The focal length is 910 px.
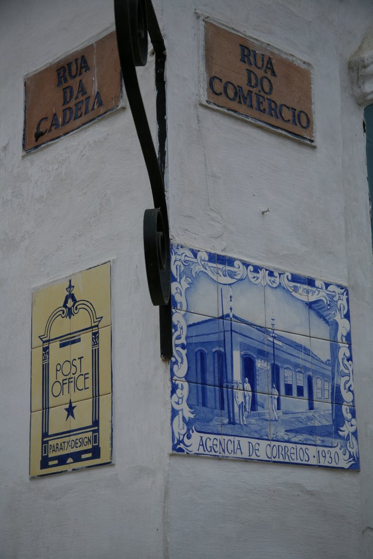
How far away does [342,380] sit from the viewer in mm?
4809

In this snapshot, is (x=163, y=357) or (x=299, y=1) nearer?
(x=163, y=357)

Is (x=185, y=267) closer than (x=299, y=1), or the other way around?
(x=185, y=267)

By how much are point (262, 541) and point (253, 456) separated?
1.27 ft

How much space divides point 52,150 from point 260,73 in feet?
3.99

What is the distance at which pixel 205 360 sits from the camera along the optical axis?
4.27 metres

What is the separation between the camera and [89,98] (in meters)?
4.93

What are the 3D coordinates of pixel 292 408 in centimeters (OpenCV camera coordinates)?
(53, 64, 454)

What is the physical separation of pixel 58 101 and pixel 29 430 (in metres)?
1.81

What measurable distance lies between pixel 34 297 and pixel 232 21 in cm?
183

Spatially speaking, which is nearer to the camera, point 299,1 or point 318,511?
point 318,511

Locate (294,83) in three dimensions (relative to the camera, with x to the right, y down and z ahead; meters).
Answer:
(0.60, -1.09, 5.10)

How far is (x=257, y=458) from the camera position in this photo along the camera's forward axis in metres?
4.31

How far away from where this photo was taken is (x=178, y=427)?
13.4 feet

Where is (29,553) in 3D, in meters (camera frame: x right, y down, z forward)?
(-0.78, 1.36, 4.54)

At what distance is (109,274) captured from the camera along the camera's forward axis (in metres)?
4.54

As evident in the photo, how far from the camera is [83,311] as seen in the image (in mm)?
4613

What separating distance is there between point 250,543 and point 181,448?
1.86 ft

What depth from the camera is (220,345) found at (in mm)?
4336

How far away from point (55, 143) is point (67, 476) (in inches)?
71.8

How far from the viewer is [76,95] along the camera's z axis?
16.4ft
